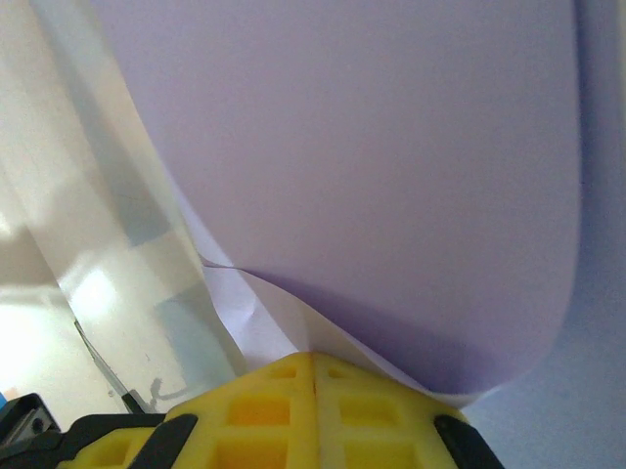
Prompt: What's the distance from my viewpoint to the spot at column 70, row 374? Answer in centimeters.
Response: Close to 64.2 cm.

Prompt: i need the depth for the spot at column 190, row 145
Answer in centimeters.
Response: The depth is 8.8 cm.

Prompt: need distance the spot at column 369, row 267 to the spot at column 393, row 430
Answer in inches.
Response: About 1.0 in, straight-line.

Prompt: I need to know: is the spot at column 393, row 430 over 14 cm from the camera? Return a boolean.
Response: false

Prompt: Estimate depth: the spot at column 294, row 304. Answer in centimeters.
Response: Maybe 8.4 cm.

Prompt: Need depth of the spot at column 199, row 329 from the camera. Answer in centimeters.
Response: Somewhere near 15.7 cm.

